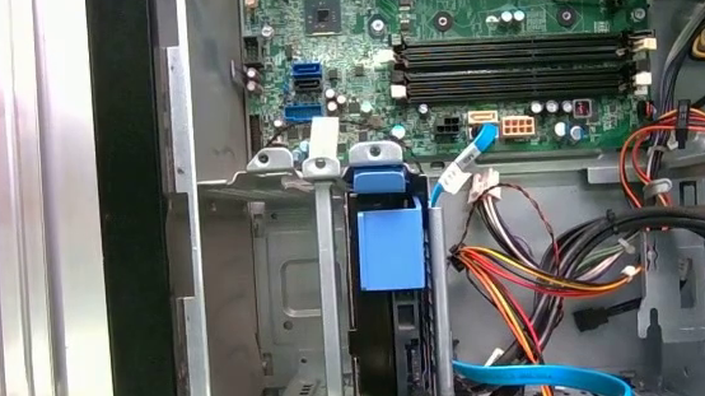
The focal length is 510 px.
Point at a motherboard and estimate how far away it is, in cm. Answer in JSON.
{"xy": [420, 31], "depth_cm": 30.2}
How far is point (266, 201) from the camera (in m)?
0.317
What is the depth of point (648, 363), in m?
0.324
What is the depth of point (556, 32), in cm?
30.2
